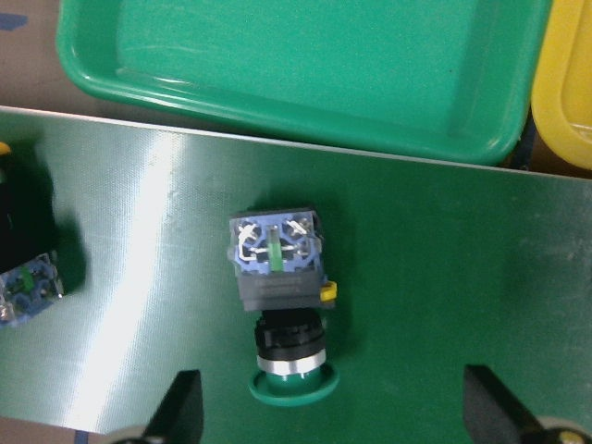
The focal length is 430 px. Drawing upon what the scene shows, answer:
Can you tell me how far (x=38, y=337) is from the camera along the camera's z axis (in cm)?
20.6

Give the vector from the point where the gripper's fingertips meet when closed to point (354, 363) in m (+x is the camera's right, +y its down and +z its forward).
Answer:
(0.014, 0.008, 0.039)

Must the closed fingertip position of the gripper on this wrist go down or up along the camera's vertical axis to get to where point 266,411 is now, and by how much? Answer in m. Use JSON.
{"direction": "down", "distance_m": 0.033}

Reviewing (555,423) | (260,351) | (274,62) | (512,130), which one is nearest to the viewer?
(260,351)

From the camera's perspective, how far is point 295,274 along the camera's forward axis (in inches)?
6.80

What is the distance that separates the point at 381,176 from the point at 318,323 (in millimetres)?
68

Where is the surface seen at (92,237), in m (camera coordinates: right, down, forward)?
(-0.094, 0.007, 0.197)

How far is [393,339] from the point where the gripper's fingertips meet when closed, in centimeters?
4.8

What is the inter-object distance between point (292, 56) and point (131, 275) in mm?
148

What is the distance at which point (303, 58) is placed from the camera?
9.71 inches

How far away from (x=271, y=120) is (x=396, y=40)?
0.281 feet

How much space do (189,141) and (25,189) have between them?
0.08 m

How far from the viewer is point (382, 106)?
24.7cm

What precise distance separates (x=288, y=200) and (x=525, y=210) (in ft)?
0.33

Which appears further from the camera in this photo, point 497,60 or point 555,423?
point 497,60

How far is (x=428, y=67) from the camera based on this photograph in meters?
0.24

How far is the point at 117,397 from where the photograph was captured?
0.21m

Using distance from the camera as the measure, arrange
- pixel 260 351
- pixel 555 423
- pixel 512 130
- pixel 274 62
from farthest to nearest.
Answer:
pixel 274 62 → pixel 512 130 → pixel 555 423 → pixel 260 351

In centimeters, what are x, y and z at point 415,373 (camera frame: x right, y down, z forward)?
(5.4, 6.9, 19.7)

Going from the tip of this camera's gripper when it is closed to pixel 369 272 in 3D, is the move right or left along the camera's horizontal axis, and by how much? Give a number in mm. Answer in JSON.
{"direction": "right", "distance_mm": 20}

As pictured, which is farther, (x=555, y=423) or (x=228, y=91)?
(x=228, y=91)

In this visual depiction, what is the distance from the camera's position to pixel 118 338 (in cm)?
20.4

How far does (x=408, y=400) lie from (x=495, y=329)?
0.169 ft

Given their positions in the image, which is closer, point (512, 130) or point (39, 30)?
point (512, 130)

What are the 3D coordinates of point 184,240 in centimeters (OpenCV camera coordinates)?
(-5.1, 0.9, 19.5)

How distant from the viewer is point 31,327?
20.5 cm

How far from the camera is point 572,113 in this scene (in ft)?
0.79
